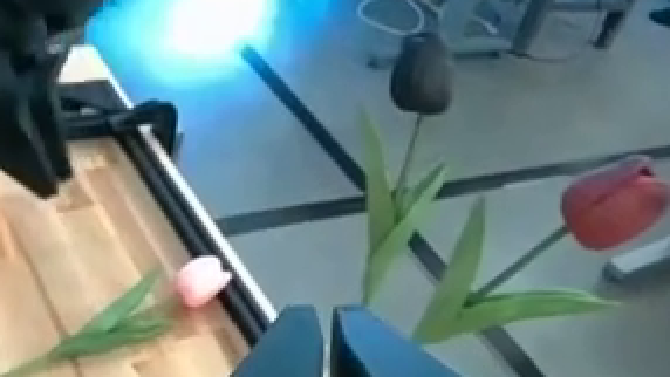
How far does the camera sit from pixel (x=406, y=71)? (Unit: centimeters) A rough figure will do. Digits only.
43
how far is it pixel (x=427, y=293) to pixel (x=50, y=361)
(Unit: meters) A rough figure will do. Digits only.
1.55
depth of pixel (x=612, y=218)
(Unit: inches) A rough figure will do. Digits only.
14
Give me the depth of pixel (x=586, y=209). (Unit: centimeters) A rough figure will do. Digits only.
35
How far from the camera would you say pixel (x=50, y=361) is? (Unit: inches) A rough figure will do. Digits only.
22
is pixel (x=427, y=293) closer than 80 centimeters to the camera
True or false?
False
